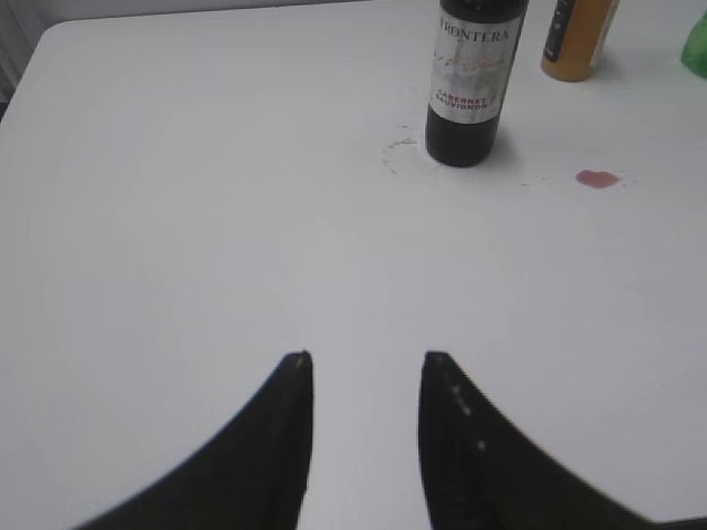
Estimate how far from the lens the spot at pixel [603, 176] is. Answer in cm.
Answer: 44.5
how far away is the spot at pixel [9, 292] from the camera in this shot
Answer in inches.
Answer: 15.2
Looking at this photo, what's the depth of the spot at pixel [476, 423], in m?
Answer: 0.088
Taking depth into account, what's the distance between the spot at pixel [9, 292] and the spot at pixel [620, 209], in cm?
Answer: 45.2
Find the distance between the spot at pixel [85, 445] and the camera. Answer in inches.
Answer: 12.7
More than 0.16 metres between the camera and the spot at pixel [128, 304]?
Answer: yes
